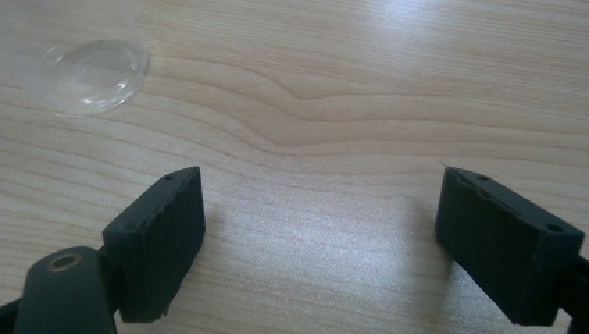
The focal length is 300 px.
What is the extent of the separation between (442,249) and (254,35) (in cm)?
12.7

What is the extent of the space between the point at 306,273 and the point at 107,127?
100 mm

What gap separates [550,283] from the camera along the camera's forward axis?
61 millimetres

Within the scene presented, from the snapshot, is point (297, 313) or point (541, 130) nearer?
point (297, 313)

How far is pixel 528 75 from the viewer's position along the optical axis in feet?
0.453

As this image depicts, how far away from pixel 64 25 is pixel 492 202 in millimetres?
143

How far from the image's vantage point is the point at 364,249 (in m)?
0.103

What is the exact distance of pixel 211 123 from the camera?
0.413 feet

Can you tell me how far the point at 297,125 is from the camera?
0.125 meters

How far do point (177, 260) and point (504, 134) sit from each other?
0.131 metres

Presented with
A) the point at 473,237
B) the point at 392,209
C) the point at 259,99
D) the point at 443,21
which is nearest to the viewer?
the point at 473,237

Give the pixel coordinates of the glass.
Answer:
(93, 74)

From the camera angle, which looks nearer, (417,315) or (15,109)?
(417,315)

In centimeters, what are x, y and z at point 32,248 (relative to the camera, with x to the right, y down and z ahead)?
(-8.9, 2.8, 10.2)

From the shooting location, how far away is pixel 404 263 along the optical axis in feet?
0.330

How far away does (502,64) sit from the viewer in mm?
141

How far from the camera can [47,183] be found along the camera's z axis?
0.370 ft

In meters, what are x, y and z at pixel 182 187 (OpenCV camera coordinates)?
(-0.029, 0.005, 0.077)
